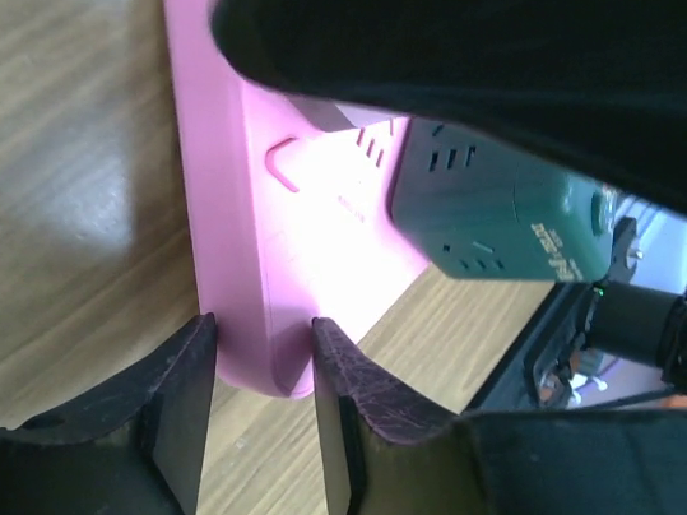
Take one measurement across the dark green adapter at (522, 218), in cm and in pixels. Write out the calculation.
Real span ≈ 6.8 cm
Endpoints: (394, 186), (611, 241)
Span in the image = √((611 − 394)² + (241 − 186)²) = 224 px
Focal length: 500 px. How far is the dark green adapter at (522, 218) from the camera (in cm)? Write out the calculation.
Depth = focal length × real span / span in the image = 500 × 6.8 / 224 = 15.2 cm
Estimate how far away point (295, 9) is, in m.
0.059
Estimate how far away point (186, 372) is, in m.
0.107
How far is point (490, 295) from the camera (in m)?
0.320
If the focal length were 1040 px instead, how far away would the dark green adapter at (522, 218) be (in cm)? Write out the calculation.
Depth = focal length × real span / span in the image = 1040 × 6.8 / 224 = 31.6 cm
